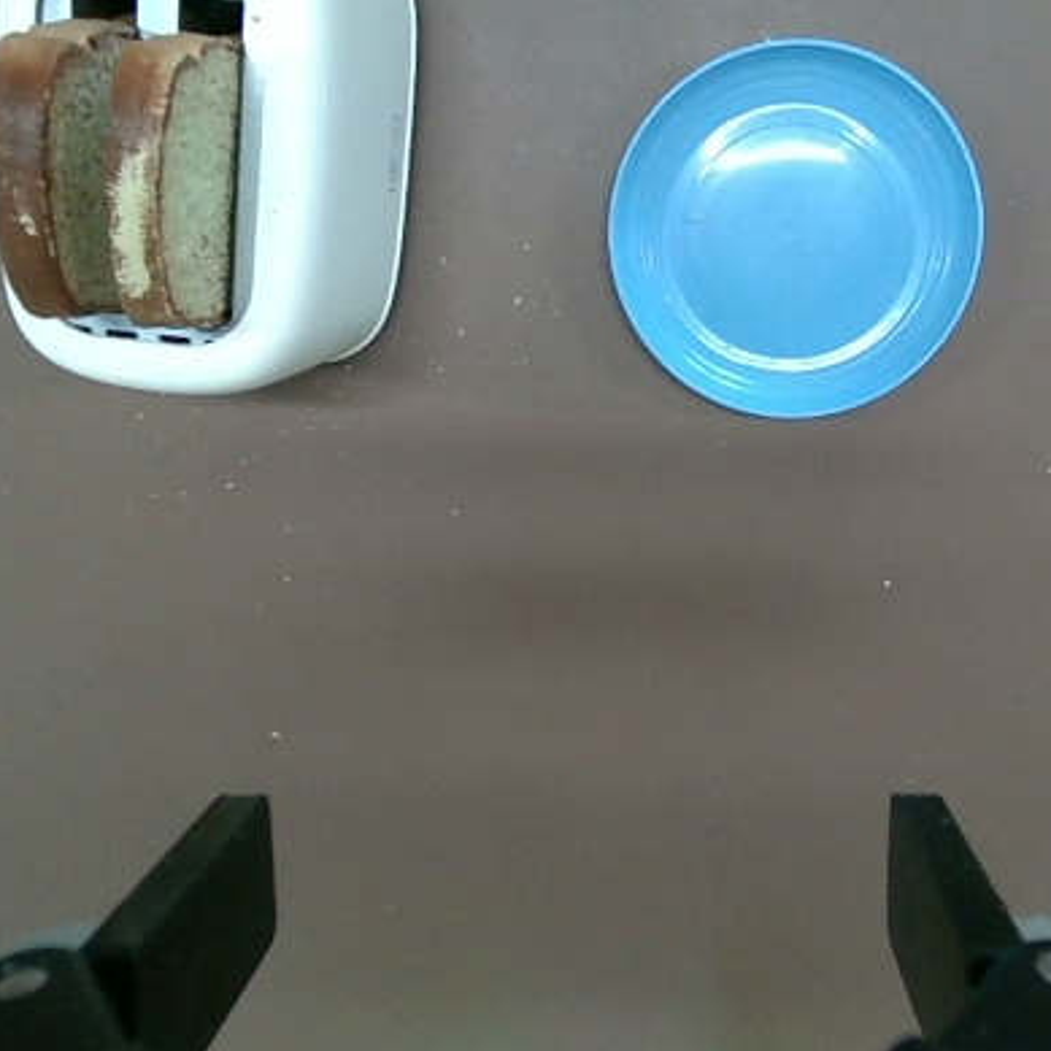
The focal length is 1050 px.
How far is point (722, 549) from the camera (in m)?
0.62
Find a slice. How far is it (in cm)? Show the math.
Pixel: (174, 85)
Edges: (164, 325), (176, 37)
Size in pixels = √((176 − 164)² + (325 − 37)²) = 288 px
Real size ≈ 10.2 cm
Depth = focal length × real size ÷ size in pixels = 1050 × 10.2 ÷ 288 = 37.2 cm
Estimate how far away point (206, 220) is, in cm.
39.8
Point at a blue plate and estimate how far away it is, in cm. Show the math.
Pixel: (798, 193)
Edges: (795, 41), (795, 417)
Size in pixels = 417 − 41 = 376 px
Real size ≈ 19.8 cm
Depth = focal length × real size ÷ size in pixels = 1050 × 19.8 ÷ 376 = 55.3 cm
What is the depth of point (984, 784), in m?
0.65
